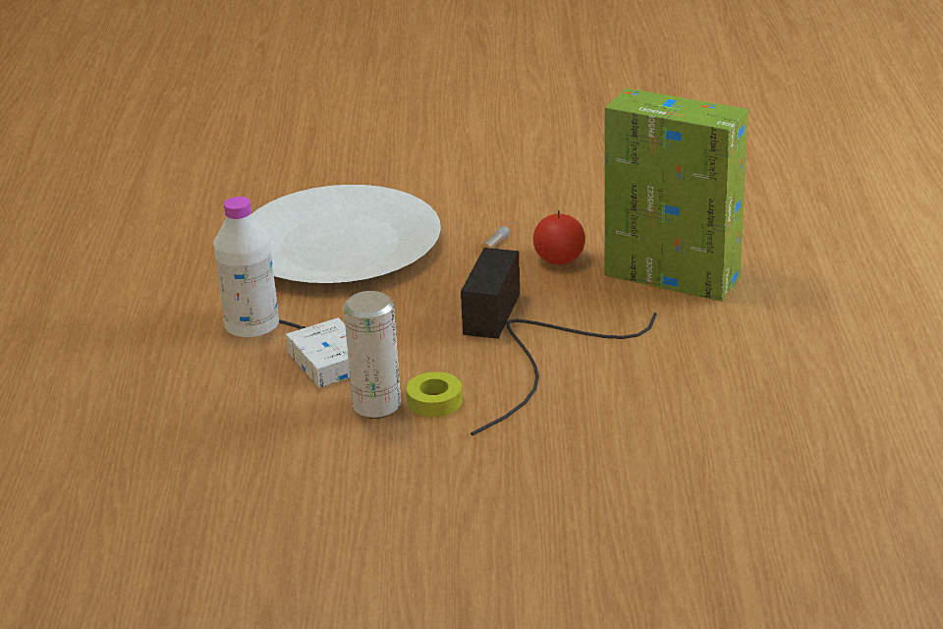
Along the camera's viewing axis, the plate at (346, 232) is 7.4 ft out.
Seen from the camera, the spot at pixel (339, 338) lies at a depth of 6.5 ft.
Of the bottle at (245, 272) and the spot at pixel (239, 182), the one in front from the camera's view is the bottle at (245, 272).
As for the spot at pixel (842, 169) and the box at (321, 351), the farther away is the spot at pixel (842, 169).
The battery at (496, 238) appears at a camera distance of 7.3 ft.
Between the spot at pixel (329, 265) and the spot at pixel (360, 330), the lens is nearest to the spot at pixel (360, 330).
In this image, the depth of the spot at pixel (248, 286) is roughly 6.6 ft.
